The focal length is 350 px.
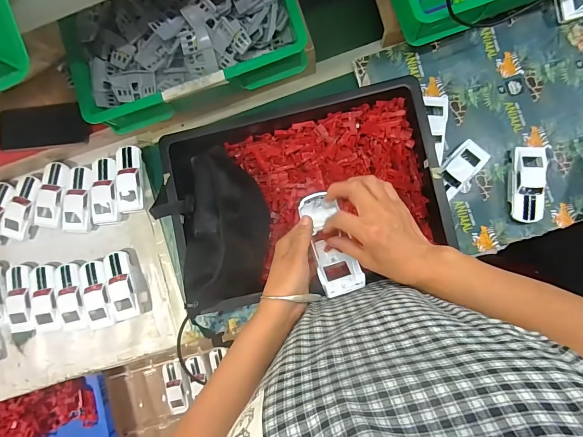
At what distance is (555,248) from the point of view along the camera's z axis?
68.2cm

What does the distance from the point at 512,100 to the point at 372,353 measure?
1.965ft

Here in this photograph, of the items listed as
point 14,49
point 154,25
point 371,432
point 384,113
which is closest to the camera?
point 371,432

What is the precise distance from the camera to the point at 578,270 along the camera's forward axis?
0.673 meters

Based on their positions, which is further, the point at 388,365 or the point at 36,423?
the point at 36,423

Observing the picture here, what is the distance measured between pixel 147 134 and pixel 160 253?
241mm

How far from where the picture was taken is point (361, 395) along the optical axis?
0.209m

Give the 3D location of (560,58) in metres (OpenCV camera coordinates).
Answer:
(0.490, -0.291, 0.634)

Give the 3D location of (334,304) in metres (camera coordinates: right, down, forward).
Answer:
(0.048, 0.096, 0.388)

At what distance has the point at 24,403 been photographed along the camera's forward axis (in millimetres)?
956

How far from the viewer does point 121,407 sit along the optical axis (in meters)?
0.945

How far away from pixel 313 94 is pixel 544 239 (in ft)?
1.776

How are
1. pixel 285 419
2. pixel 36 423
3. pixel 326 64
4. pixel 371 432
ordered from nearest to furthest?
pixel 371 432
pixel 285 419
pixel 326 64
pixel 36 423

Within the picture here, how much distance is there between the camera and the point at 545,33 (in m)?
0.631

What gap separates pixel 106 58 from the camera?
55.5 cm

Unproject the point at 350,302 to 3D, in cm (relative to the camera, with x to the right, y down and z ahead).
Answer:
(6.5, 9.1, 38.1)

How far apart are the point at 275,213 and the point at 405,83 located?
312 mm

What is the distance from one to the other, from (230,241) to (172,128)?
0.991 ft

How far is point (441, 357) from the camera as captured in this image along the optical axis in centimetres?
22.4

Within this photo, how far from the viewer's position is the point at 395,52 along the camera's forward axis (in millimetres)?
650

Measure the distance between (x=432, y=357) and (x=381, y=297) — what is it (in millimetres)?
138

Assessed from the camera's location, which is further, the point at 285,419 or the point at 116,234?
the point at 116,234

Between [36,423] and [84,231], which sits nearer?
[84,231]
